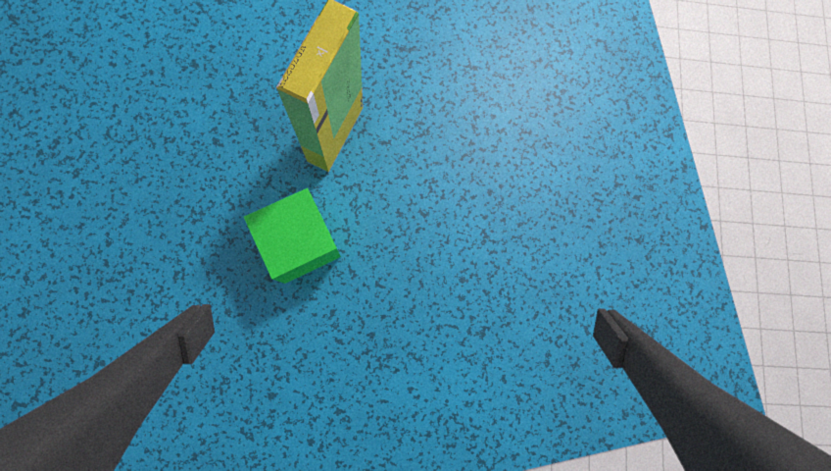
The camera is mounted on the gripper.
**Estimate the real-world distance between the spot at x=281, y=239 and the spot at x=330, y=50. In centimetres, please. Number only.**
8

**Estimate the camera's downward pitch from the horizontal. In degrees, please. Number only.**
79

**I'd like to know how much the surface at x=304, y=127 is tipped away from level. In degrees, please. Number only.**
90

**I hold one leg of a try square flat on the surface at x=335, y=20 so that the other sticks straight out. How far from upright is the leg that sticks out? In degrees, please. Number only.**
0

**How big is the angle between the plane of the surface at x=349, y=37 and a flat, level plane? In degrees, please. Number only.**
88

